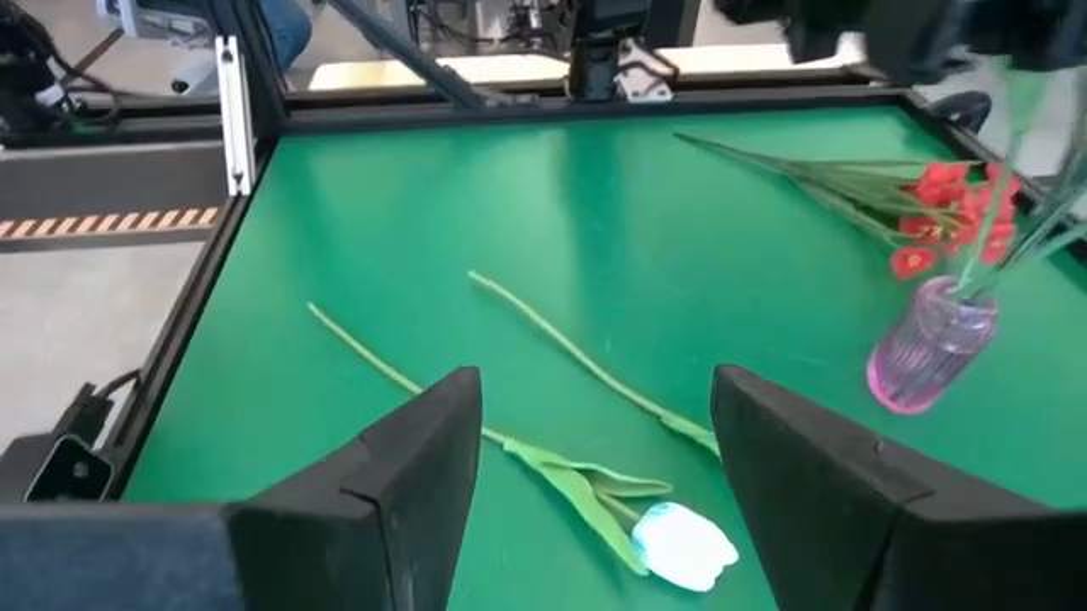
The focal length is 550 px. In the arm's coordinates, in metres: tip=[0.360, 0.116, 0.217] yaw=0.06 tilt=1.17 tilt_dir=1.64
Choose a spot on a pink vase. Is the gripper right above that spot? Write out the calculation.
Pink vase: at (926, 350)
Spot straight below the gripper: below the picture
Offset right in the picture ≈ 0.217 m
Offset up in the picture ≈ 0.153 m
Picture right, in the arm's axes = (cos(yaw), sin(yaw)) = (cos(0.06), sin(0.06)) = (0.998, 0.060)
Picture up, in the arm's axes = (-sin(yaw), cos(yaw)) = (-0.060, 0.998)
Move = offset right · picture right + offset up · picture up = 0.217 · (0.998, 0.060) + 0.153 · (-0.060, 0.998) = (0.207, 0.166) m
Goal = tip + move = (0.360, 0.116) + (0.207, 0.166) = (0.567, 0.282) m
Distance to move = √(0.207² + 0.166²) = 0.265 m
Lined up (within 0.02 m)? 0.265 ≥ 0.02, so no
